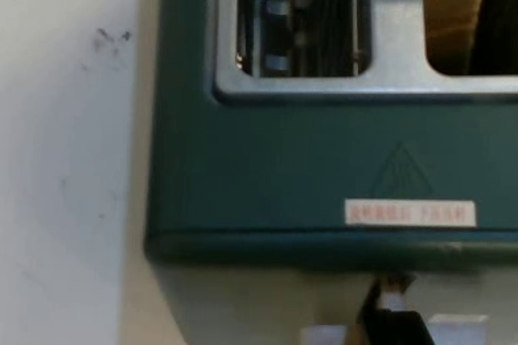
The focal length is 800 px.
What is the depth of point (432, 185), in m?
0.192
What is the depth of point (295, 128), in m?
0.199
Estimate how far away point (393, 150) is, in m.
0.196
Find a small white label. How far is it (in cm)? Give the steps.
Location: (456, 214)
Edges: (345, 212), (476, 215)
Size in pixels = √((476 - 345)² + (215 - 212)²) = 131 px
Actual size ≈ 3.1 cm
Depth = focal length × actual size / size in pixels = 800 × 3.1 / 131 = 18.9 cm
